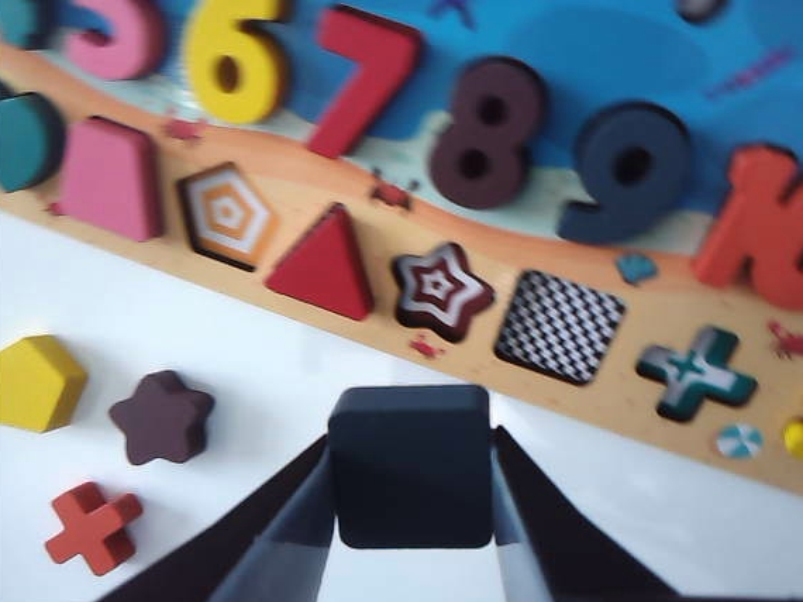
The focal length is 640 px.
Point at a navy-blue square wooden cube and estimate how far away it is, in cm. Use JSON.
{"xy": [409, 447], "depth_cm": 11.1}
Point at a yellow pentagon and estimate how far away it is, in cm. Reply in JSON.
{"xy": [40, 381], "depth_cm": 24.0}
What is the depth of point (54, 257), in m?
0.245
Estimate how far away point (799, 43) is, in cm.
15.8
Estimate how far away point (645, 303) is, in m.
0.199
